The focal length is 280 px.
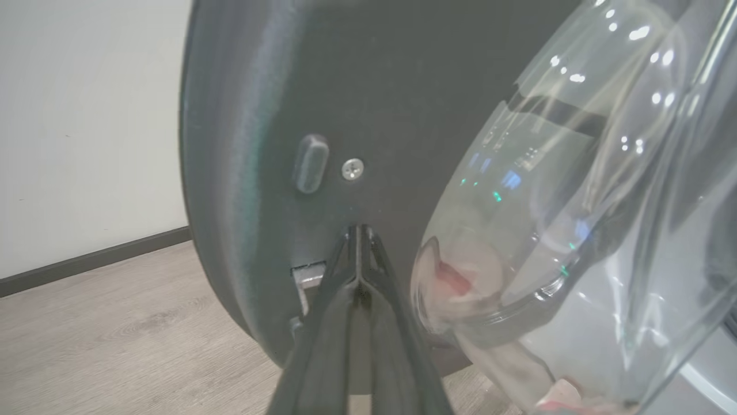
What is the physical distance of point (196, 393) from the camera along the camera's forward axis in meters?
0.48

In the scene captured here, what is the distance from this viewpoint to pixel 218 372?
0.52 meters

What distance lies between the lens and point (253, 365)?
0.53m

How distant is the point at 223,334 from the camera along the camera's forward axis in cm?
57.6

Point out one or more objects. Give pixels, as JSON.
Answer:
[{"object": "small screw", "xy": [353, 168]}, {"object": "grey stub", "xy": [311, 163]}]
